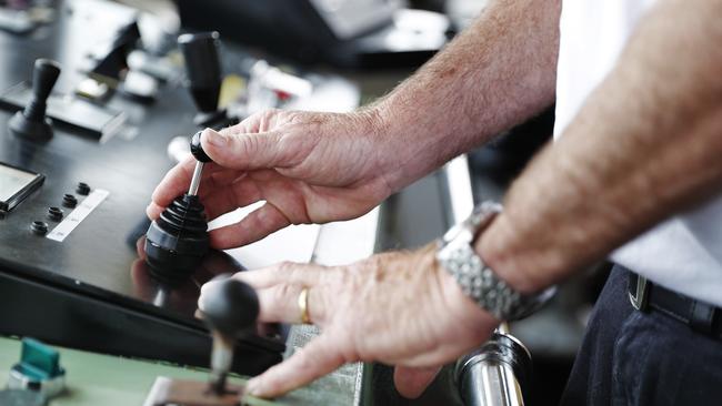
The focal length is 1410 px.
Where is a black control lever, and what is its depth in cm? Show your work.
Position in the image: (180, 230)
Endpoints: (166, 282), (201, 131)
Apparent size = √((201 - 166)² + (282 - 131)²) = 155 px
Actual size ≈ 10.9 cm
Distance from the camera = focal length · actual size / apparent size = 1410 · 10.9 / 155 = 99.2 cm
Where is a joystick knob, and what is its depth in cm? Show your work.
Position in the image: (227, 322)
Endpoints: (217, 393), (232, 278)
Apparent size = √((232 - 217)² + (393 - 278)²) = 116 px
Actual size ≈ 6.7 cm
Distance from the camera = focal length · actual size / apparent size = 1410 · 6.7 / 116 = 81.4 cm
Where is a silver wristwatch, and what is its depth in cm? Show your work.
Position in the image: (480, 272)
Endpoints: (453, 226), (518, 318)
Apparent size = √((518 - 453)² + (318 - 226)²) = 113 px
Actual size ≈ 6.8 cm
Distance from the camera = focal length · actual size / apparent size = 1410 · 6.8 / 113 = 84.8 cm
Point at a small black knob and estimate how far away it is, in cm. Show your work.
Position in the image: (38, 103)
Endpoints: (28, 136), (49, 60)
Apparent size = √((49 - 28)² + (136 - 60)²) = 79 px
Actual size ≈ 6.4 cm
Distance from the camera = focal length · actual size / apparent size = 1410 · 6.4 / 79 = 114.2 cm
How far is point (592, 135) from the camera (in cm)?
80.3
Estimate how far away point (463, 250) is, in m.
0.855
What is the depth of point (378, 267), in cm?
89.6
